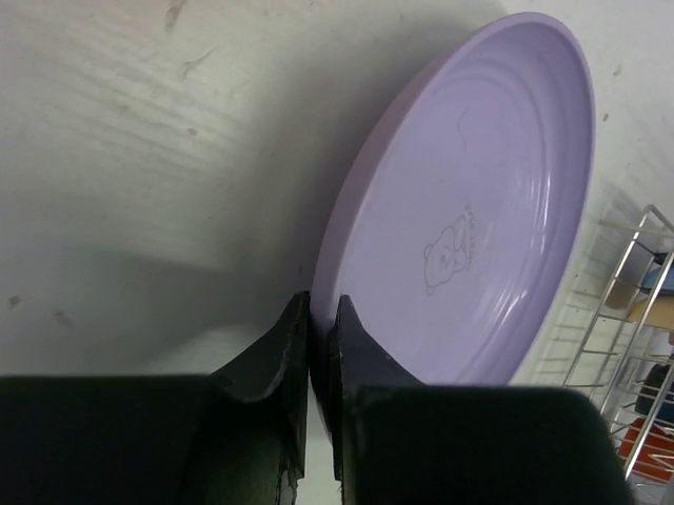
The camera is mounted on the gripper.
How far forward is the lilac plate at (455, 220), measured from the fingertips along where the gripper points? I need it in inches. A rough figure will do.
approximately 2 in

aim check on the lilac plate, tolerance 1.5 in
True or false?
false

